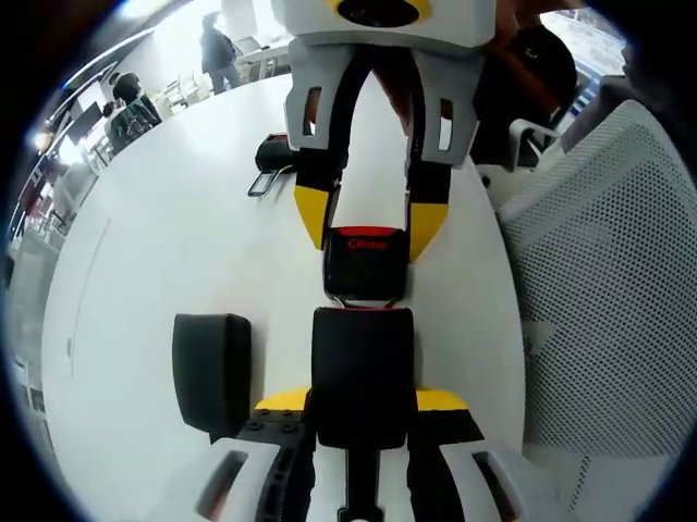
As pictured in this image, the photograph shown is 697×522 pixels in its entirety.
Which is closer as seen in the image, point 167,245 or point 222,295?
point 222,295

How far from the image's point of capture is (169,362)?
127mm

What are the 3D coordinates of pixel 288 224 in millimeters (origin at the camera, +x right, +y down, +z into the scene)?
(-56, -41, 172)

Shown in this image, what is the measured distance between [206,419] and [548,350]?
0.782 feet

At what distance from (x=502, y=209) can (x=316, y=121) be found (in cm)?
17.6

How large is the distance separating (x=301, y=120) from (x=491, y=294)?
165 millimetres

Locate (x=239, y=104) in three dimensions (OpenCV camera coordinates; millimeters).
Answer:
(-225, -322, 298)

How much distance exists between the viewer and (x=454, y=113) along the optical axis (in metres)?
0.083

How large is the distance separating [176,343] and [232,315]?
45 mm

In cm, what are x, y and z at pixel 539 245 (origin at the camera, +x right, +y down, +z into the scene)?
(14.5, -2.5, 14.3)

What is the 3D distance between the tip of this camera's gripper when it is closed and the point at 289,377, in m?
0.048

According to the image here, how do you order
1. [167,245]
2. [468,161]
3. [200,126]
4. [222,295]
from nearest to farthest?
1. [222,295]
2. [167,245]
3. [468,161]
4. [200,126]

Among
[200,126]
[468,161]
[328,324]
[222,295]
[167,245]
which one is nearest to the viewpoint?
[328,324]

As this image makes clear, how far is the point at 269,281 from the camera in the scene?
15.3 centimetres

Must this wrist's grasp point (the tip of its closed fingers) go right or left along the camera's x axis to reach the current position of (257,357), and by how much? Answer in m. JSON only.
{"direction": "left", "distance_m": 0.069}

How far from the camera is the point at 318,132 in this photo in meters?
0.102

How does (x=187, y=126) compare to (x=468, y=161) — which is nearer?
(x=468, y=161)

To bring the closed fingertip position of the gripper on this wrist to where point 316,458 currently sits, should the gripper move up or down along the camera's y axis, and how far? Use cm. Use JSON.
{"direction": "down", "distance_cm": 5.2}

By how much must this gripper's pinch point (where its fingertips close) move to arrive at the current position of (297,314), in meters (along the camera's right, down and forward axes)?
(-0.043, -0.034, 0.028)

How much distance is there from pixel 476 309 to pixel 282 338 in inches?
5.12

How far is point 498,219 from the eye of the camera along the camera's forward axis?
0.594ft

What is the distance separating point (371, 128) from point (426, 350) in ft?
0.783

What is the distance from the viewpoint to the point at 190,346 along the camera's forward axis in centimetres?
10.5

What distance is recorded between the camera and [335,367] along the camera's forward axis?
0.101 metres

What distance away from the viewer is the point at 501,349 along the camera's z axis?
130mm

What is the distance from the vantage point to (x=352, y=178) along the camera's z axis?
0.627 ft

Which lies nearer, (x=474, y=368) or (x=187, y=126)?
(x=474, y=368)
